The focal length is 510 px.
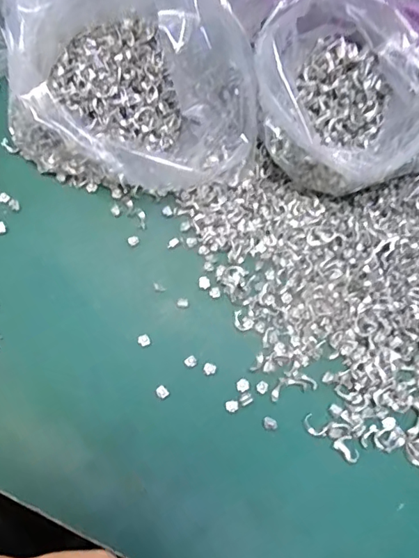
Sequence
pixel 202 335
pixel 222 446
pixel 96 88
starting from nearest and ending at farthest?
1. pixel 222 446
2. pixel 202 335
3. pixel 96 88

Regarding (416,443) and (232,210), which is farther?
(232,210)

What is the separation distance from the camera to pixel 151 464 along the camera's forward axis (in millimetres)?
360

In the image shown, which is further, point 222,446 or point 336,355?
point 336,355

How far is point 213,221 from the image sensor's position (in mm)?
469

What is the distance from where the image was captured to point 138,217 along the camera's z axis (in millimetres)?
466

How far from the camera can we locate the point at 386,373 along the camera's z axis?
40.6 centimetres

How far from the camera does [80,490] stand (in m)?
0.345

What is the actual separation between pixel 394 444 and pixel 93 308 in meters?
0.259

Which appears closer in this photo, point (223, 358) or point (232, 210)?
point (223, 358)

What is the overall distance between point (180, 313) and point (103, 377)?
83 mm

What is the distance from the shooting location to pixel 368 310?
0.417 m

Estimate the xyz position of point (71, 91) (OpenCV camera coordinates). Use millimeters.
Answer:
(-124, -167, 466)

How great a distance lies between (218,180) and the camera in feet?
1.607

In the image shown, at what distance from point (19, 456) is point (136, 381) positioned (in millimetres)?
102

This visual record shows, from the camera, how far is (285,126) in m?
0.447

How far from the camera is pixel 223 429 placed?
0.377m

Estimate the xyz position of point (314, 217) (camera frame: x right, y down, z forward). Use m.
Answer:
(0.093, -0.054, 0.465)

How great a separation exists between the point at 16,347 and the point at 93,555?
7.06 inches

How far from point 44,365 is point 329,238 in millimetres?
261

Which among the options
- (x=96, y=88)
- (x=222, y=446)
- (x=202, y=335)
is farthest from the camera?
(x=96, y=88)

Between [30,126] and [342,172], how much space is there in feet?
0.931

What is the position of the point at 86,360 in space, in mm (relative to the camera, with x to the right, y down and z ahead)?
(-99, 66, 400)
